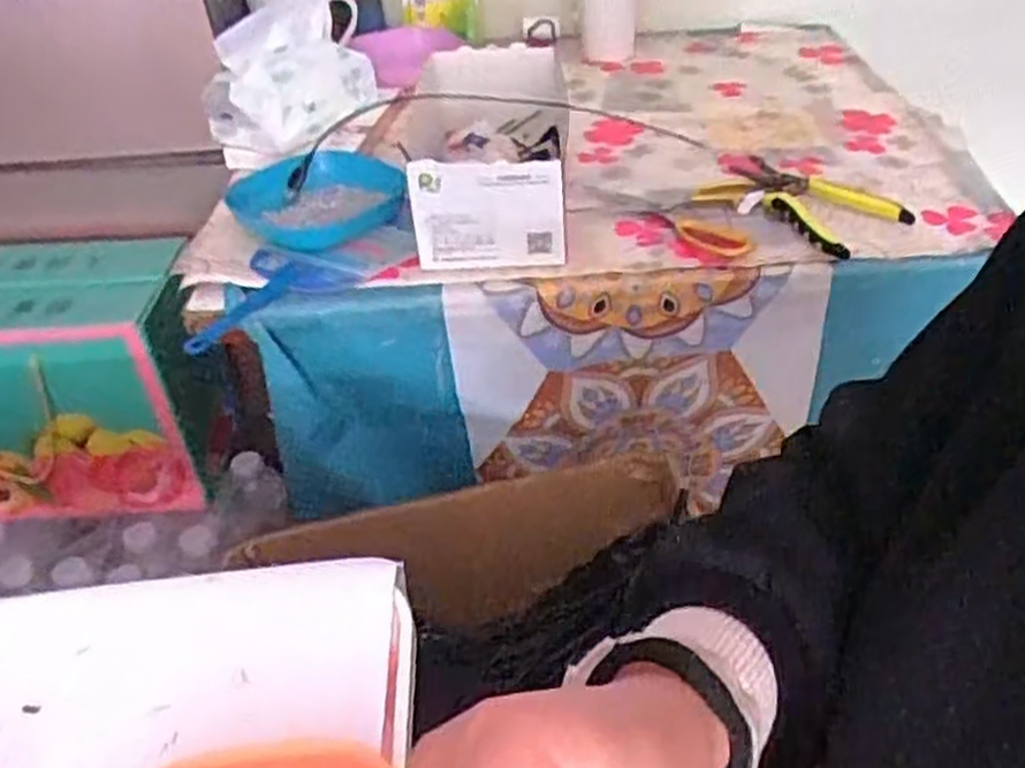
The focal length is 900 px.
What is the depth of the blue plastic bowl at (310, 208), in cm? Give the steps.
Edges: (228, 209), (405, 173)
True size across the view ≈ 16.0 cm
Size in pixels = √((405 - 228)² + (209 - 173)²) = 181 px
Distance = focal length × true size / size in pixels = 900 × 16.0 / 181 = 79.6 cm
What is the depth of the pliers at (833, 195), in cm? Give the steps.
Edges: (737, 168), (912, 224)
True size across the view ≈ 16.4 cm
Size in pixels = √((912 - 737)² + (224 - 168)²) = 184 px
Distance = focal length × true size / size in pixels = 900 × 16.4 / 184 = 80.2 cm
